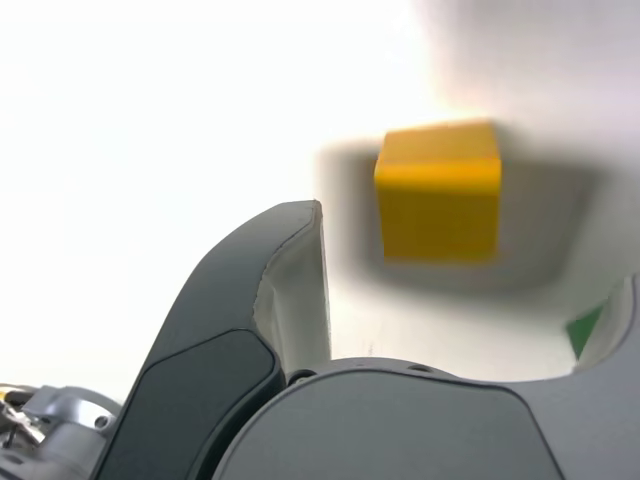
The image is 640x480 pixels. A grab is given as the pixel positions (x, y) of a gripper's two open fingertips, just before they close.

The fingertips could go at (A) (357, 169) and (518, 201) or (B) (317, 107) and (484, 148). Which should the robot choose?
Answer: A

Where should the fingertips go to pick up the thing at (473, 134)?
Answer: [[360, 184], [523, 180]]

